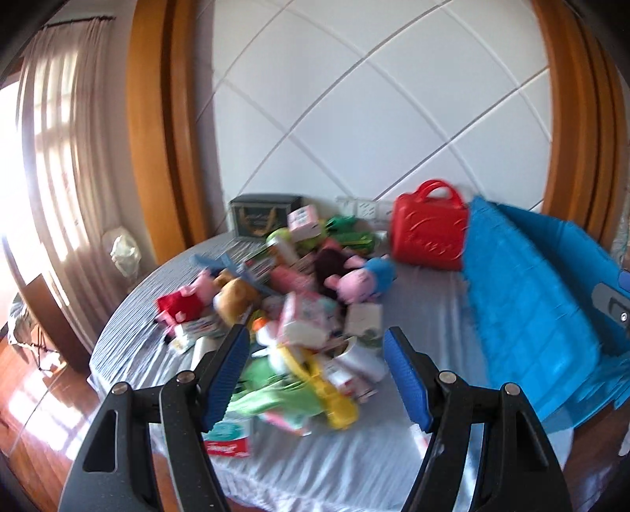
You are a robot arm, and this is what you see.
Operator: Give me the range from the camera to the spot at pixel <230, 182>. Reply in plain English.
Robot: About 100.6 centimeters from the camera.
Operator: Is the spot at pixel <394, 250> less than 200 centimeters from the camera?
Robot: Yes
Operator: Depth to the spot at pixel <352, 397>, please. Reply in plain English.
Robot: Approximately 38.4 centimeters.
Operator: What's the spatial distance between the spot at pixel <111, 256> and the spot at pixel <352, 397>? Reply in plain English.
Robot: 161.9 centimeters or so.
Operator: Q: distance between the spot at pixel <392, 88> and the spot at pixel <400, 358>? Reply in plain English.
Robot: Best guess: 88.2 centimeters.
